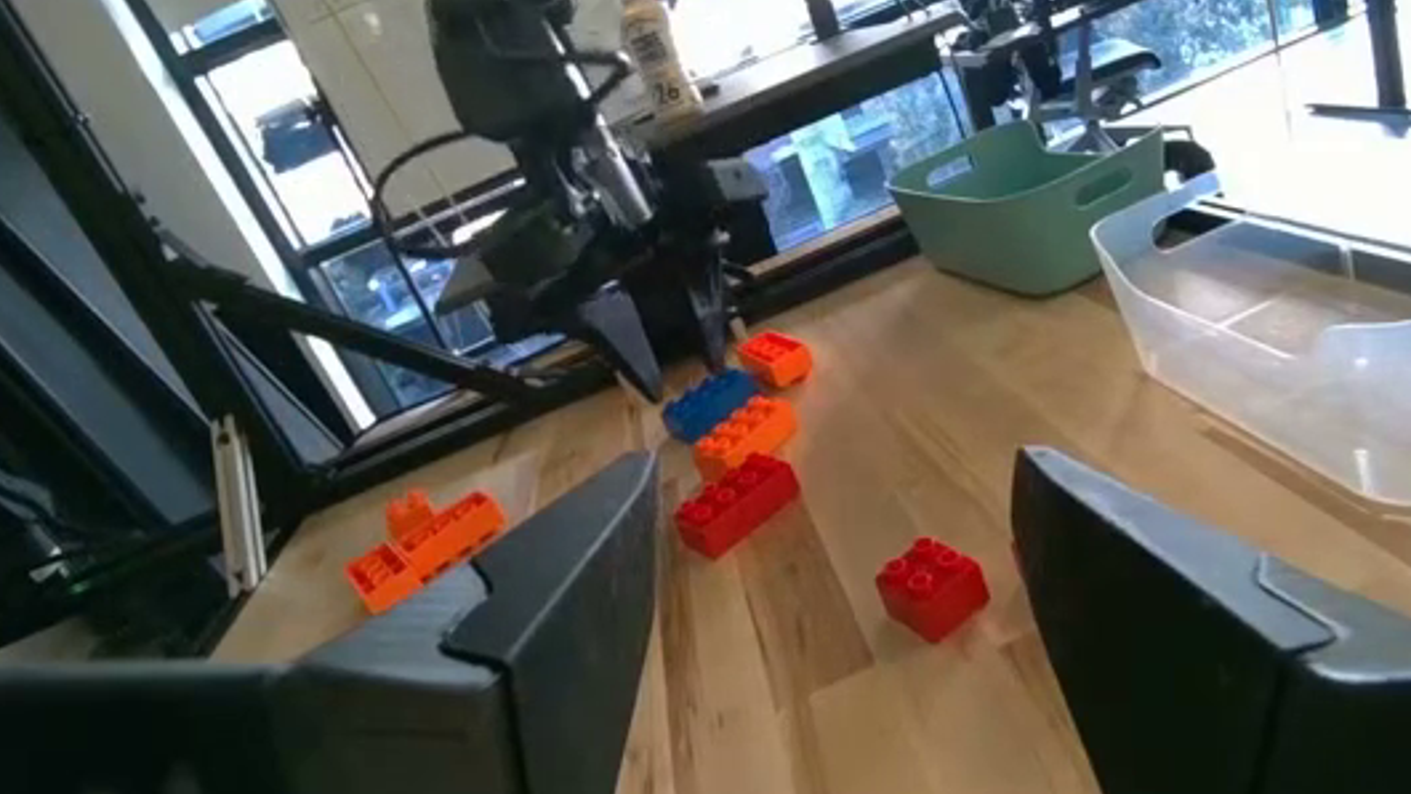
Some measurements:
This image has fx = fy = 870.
(1) Which is farther out, the green bin seen at (x=1005, y=201) or the red block seen at (x=935, y=595)?
Solution: Of the green bin seen at (x=1005, y=201) and the red block seen at (x=935, y=595), the camera is farther from the green bin.
(2) Is the red block seen at (x=935, y=595) more than 2 centimeters wide, edge to edge?
Solution: Yes.
(3) Straight-line distance, the green bin seen at (x=1005, y=201) to the red block seen at (x=935, y=595)?
Solution: The distance of the green bin seen at (x=1005, y=201) from the red block seen at (x=935, y=595) is about 29.4 centimeters.
